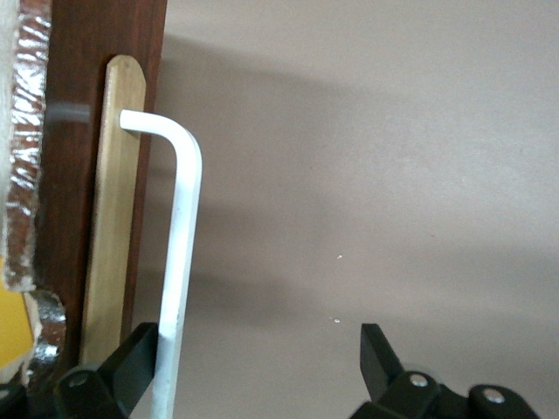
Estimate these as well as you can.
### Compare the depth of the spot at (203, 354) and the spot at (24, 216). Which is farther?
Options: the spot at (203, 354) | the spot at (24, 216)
the spot at (203, 354)

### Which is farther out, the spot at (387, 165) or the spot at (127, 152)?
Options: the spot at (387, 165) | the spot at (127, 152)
the spot at (387, 165)

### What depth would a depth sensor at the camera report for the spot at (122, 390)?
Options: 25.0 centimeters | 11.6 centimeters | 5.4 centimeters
11.6 centimeters

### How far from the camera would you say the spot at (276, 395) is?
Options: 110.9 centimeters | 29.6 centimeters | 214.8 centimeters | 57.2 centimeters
29.6 centimeters

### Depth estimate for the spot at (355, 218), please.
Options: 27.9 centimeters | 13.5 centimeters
27.9 centimeters

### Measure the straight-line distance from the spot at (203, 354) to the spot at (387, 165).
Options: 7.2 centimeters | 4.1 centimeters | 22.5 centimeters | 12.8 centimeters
22.5 centimeters

